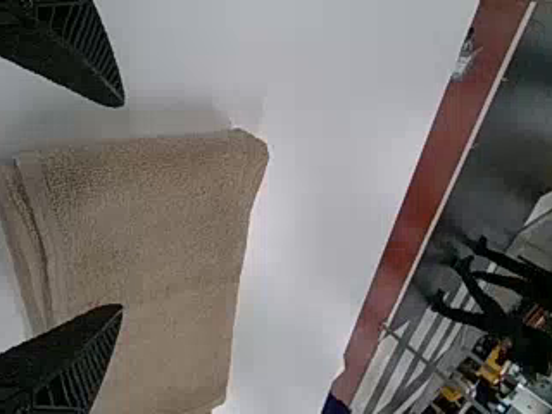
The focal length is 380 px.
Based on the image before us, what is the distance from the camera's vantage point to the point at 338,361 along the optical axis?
2.548 feet

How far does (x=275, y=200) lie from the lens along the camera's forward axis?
1.282 feet

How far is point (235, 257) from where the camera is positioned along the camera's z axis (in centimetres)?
35.2

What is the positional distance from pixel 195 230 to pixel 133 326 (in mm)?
104

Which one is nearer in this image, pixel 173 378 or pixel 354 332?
pixel 173 378

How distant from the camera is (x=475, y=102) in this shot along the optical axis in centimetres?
262.4

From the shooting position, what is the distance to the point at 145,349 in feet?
1.145

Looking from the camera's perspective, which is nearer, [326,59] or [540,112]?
[326,59]

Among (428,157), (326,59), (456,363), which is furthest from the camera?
(456,363)

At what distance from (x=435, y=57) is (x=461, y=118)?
245.9cm

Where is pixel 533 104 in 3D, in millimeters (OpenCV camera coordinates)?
(2366, -943, 3400)

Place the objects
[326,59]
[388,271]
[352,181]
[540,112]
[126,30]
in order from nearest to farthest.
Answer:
[126,30] → [326,59] → [352,181] → [388,271] → [540,112]

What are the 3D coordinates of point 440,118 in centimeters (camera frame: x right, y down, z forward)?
(107.3, -57.9, 242.6)

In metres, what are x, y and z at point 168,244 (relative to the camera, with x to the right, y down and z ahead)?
(-0.087, 0.030, 0.300)

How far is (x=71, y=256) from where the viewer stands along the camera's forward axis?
0.251 meters

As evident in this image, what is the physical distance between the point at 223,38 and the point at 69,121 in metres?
0.119

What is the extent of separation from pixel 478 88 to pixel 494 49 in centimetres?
26.0

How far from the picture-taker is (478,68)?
2408 millimetres

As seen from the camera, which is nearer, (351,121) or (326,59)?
(326,59)

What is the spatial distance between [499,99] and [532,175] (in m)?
2.221

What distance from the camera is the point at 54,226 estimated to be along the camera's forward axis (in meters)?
0.233

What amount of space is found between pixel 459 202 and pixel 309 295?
3.231m

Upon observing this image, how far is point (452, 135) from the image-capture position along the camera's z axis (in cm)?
265.9
